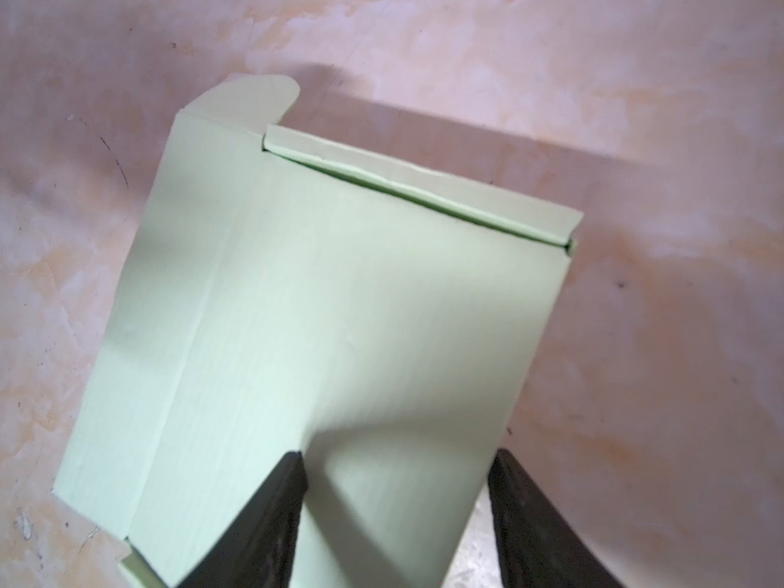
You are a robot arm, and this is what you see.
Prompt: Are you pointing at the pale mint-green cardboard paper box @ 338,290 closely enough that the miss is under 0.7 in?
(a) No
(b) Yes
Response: (a)

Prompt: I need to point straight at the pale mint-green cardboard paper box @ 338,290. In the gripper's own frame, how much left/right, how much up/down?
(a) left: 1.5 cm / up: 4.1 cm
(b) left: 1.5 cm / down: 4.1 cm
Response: (a)

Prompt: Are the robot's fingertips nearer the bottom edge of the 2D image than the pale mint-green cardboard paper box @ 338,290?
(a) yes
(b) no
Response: (a)

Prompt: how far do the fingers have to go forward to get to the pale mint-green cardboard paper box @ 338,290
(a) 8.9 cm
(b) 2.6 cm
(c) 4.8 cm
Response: (b)

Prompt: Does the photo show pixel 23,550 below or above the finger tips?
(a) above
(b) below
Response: (b)

